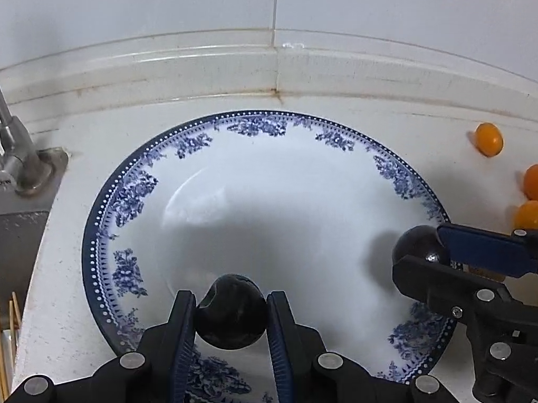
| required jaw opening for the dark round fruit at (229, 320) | 2.5 cm |
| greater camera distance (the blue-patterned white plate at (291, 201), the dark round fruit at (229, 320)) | The blue-patterned white plate |
